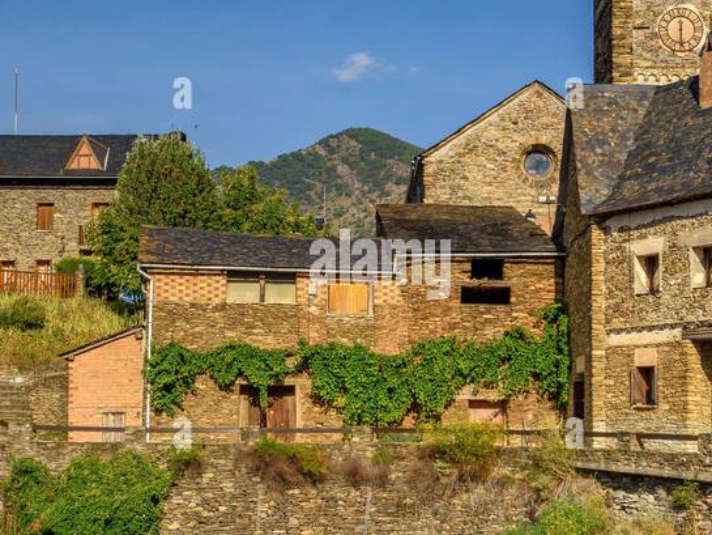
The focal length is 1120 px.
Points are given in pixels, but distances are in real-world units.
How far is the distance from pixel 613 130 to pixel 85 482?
16607mm

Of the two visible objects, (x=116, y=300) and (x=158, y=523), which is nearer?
(x=158, y=523)

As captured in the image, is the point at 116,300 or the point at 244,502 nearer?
the point at 244,502

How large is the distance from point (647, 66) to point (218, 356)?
886 inches

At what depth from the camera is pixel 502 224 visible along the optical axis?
102ft

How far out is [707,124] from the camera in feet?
90.4

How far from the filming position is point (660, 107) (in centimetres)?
3014

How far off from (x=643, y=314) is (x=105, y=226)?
17.4m

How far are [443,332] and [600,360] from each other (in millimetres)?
3924

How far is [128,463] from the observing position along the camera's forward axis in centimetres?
2212

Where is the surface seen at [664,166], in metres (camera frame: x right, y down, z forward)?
(7.52, -2.44, 27.24)

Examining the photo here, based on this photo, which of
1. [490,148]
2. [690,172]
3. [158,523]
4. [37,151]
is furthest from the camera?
[37,151]

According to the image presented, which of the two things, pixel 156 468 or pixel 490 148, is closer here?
pixel 156 468

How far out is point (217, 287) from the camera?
87.9 ft

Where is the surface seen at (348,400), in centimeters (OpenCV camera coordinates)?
(-18, 318, 2651)

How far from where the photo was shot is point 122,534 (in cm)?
2141

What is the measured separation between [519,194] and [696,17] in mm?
12260

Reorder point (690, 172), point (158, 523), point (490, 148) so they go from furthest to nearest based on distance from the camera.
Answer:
point (490, 148) → point (690, 172) → point (158, 523)

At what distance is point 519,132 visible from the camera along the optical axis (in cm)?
3450

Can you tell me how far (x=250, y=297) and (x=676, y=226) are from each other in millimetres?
10154

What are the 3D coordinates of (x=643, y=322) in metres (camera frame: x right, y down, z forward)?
(6.72, 1.29, 25.95)

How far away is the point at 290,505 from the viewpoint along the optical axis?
72.5ft

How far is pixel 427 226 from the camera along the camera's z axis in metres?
30.1
